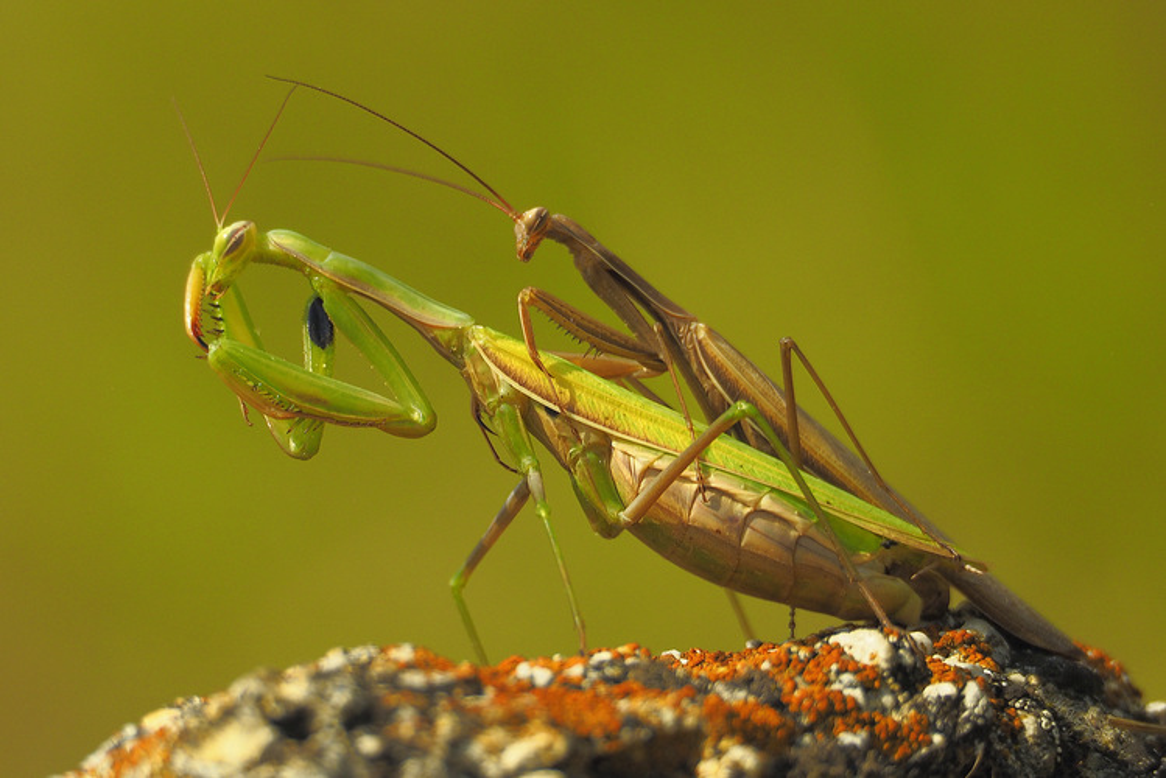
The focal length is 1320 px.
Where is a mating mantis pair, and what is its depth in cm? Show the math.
Pixel: (611, 430)
Endpoints: (193, 268), (1071, 648)
Size in the image = √((1071 - 193)² + (648 - 268)²) = 957 px
True size ≈ 8.3 cm
Depth = focal length · true size / size in the image = 1320 · 8.3 / 957 = 11.4 cm
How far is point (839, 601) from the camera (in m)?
0.114
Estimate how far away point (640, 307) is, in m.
0.117
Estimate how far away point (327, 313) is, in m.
0.117
